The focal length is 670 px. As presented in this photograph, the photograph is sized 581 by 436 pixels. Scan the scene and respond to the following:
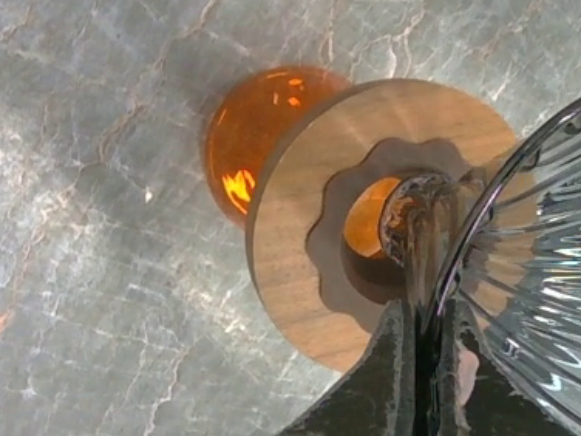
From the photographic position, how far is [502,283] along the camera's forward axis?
0.577 feet

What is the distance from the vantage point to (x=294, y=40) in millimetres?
330

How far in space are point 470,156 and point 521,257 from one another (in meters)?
0.048

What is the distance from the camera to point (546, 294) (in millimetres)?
176

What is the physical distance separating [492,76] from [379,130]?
18.9 cm

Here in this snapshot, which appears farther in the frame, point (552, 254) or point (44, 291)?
point (44, 291)

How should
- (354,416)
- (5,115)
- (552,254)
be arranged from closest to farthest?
(354,416) → (552,254) → (5,115)

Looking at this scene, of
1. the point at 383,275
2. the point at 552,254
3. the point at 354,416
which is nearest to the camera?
the point at 354,416

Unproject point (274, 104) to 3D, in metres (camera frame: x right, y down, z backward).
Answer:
(-0.006, -0.052, -0.315)

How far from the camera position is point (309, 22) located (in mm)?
329

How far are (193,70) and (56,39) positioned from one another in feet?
0.182

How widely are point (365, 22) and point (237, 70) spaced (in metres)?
0.068

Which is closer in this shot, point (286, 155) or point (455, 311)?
point (455, 311)

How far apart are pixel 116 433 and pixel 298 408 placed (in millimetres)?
95

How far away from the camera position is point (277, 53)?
0.330 meters

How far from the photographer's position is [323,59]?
0.336 meters

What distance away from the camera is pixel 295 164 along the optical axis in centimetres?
19.8

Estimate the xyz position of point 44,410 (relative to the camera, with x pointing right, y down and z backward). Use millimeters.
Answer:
(-115, 93, -351)

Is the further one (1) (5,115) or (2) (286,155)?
(1) (5,115)

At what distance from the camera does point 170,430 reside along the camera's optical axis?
0.372 meters

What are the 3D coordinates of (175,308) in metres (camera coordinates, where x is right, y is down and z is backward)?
(-0.055, 0.045, -0.353)

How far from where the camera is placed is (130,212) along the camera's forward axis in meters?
0.335

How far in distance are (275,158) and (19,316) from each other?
189 millimetres
